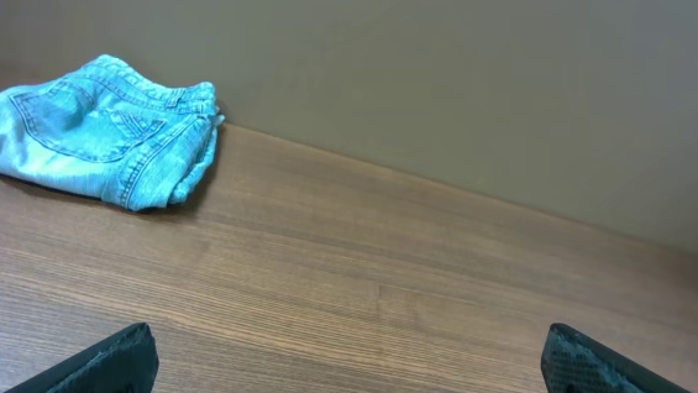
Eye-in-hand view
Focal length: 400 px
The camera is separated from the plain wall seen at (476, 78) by 0.545 m.
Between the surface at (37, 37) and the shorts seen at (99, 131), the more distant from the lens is the surface at (37, 37).
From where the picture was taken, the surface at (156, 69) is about 0.552 m away.
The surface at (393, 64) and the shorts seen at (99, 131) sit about 0.361 m from each other.
